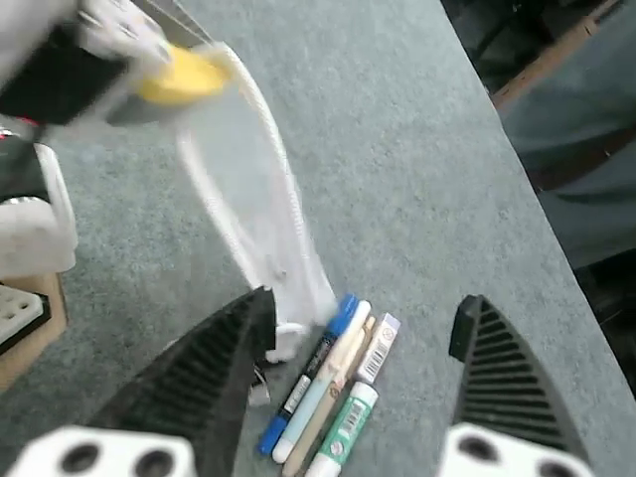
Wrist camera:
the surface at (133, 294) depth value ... 0.312 m.
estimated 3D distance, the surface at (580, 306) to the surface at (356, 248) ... 0.257 m.
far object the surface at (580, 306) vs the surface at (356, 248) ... The surface at (580, 306).
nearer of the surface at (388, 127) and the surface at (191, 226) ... The surface at (191, 226).
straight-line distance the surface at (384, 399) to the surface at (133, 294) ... 0.202 m.
